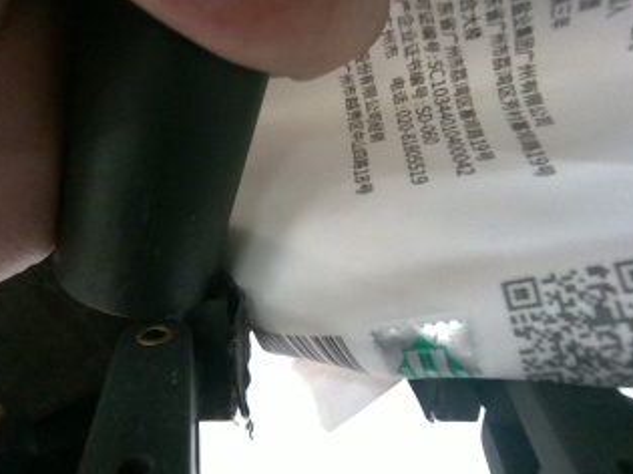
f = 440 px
Q: Any idea how far the spot at pixel (x=569, y=185) is from the spot at pixel (x=191, y=61)? Give it in cm. A rough figure will do.
A: ~6 centimeters
Q: Say how far the spot at pixel (x=445, y=155) is from the spot at pixel (x=547, y=286). Give it in cm. A rough figure will do.
A: ~3 centimeters
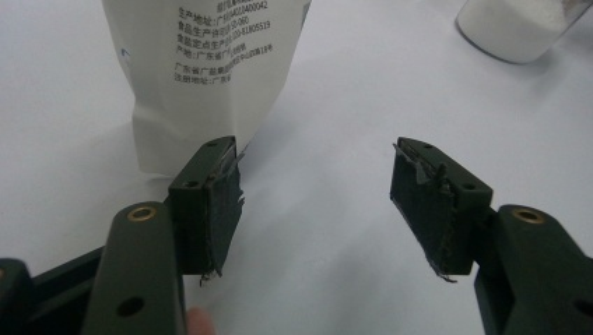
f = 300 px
Q: Any idea how far the spot at pixel (x=541, y=50) is from the spot at pixel (x=155, y=191)? Give it in cm. A rough figure will do.
A: ~31 centimeters
Q: Say how far the spot at pixel (x=501, y=189) is from the spot at pixel (x=340, y=90). Give it in cm. A rough figure will do.
A: ~11 centimeters
